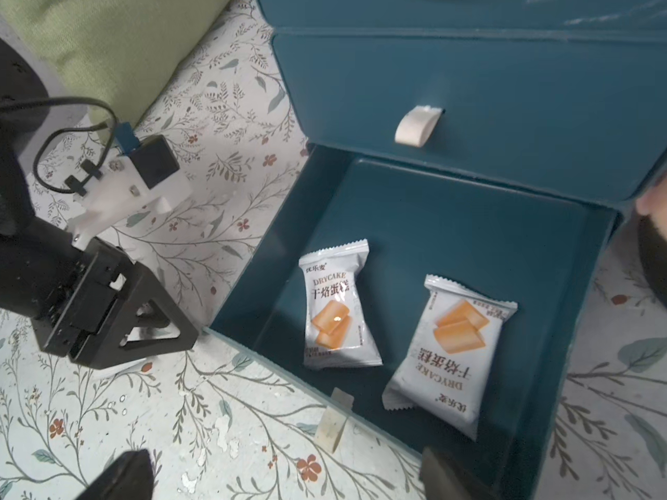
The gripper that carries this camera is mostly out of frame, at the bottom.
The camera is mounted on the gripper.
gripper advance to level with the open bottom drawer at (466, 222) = 0.19 m
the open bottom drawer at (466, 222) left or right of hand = right
